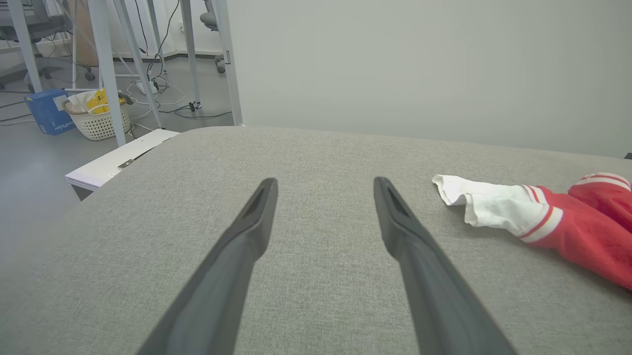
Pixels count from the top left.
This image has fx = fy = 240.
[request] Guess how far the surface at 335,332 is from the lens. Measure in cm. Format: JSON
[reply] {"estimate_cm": 17.6}
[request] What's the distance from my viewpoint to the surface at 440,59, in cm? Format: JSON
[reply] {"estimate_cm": 57.2}
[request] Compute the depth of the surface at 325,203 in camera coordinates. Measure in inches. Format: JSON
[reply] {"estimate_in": 11.0}
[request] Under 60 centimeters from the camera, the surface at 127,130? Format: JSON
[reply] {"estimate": false}
